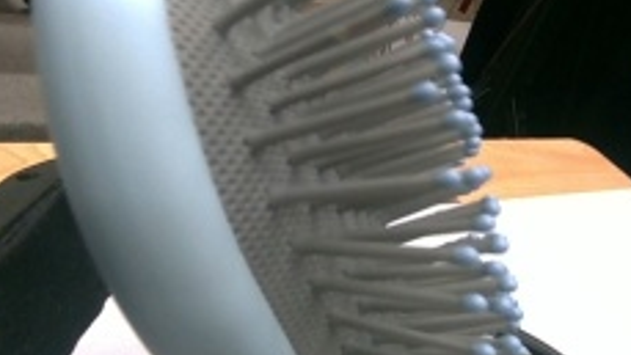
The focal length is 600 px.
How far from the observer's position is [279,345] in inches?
1.95

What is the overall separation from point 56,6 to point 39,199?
44 millimetres

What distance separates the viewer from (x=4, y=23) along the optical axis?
62.32 inches

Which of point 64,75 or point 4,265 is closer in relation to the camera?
point 64,75

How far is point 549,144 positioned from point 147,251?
1.850 ft

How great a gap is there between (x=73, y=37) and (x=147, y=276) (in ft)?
0.06

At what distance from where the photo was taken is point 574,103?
1.50 meters

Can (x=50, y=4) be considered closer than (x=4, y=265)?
Yes

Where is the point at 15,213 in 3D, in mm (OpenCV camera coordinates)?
(-37, 4, 75)

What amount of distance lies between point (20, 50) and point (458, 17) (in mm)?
1176

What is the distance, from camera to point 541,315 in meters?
0.34

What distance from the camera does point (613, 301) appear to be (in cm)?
36.6

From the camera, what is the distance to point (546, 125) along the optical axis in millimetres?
1515

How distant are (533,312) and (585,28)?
1204mm

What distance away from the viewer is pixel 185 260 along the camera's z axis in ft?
0.14

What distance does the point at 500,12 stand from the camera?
4.442ft

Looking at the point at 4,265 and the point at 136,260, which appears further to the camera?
the point at 4,265

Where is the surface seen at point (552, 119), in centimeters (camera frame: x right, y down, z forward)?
(60.7, -14.9, 151.1)

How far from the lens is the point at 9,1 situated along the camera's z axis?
168.4 cm

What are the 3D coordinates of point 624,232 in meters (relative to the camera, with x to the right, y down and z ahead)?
(0.226, 0.040, 0.434)

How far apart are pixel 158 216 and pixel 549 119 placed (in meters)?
1.59
